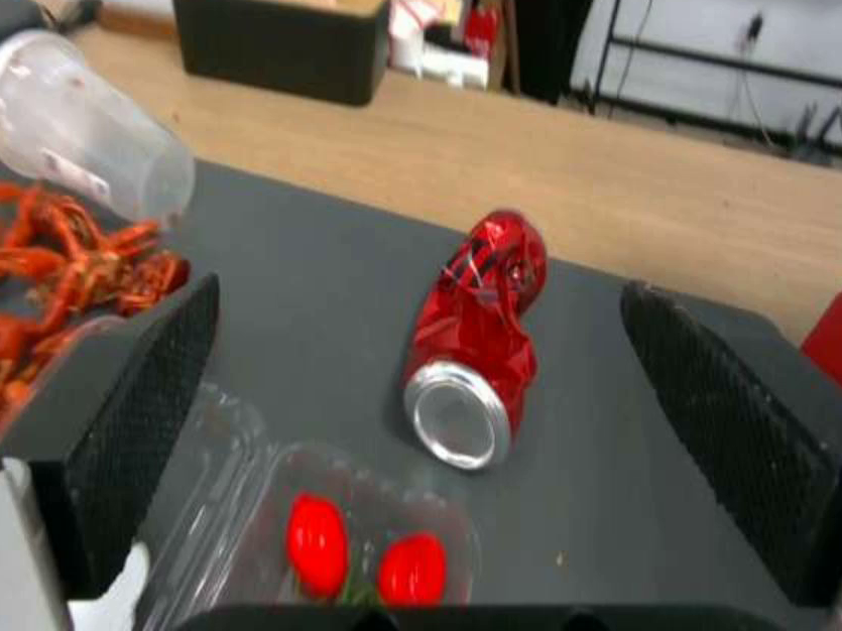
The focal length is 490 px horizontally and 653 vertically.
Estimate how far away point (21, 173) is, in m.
0.38
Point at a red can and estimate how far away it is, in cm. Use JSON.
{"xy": [471, 365], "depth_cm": 26.5}
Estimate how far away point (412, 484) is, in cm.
26.0
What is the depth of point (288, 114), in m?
0.53
